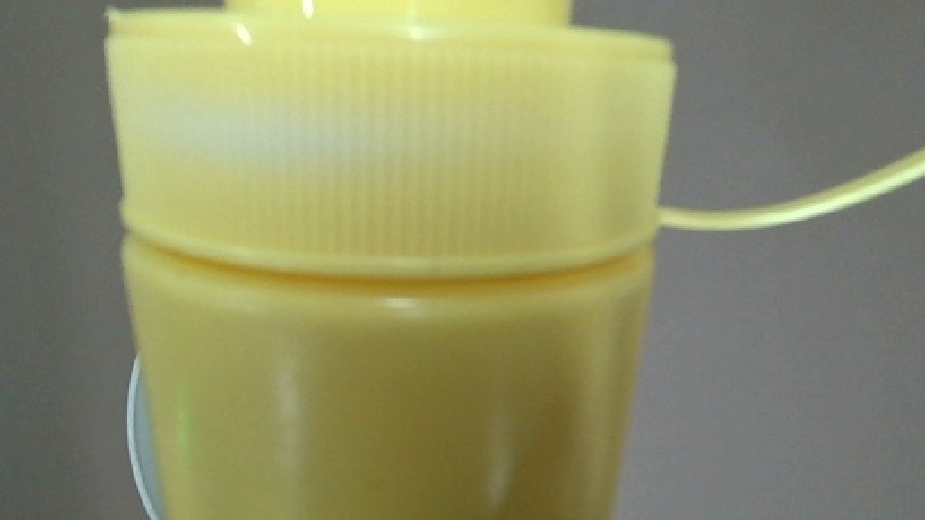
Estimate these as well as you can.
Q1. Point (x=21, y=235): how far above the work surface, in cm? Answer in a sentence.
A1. Measured up from the work surface, point (x=21, y=235) is at 0.0 cm.

